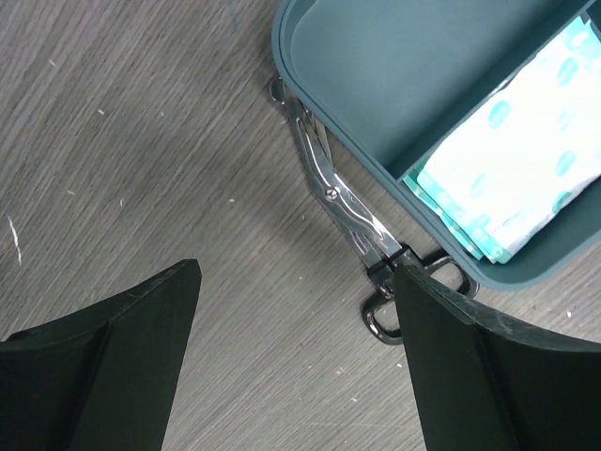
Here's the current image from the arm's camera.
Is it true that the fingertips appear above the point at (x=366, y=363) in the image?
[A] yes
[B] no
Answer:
A
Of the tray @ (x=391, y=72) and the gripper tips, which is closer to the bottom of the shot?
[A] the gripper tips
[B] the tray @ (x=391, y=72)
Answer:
A
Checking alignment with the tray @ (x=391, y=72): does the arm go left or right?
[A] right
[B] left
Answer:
A
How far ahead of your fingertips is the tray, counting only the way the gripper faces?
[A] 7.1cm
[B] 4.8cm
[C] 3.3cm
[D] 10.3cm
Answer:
A
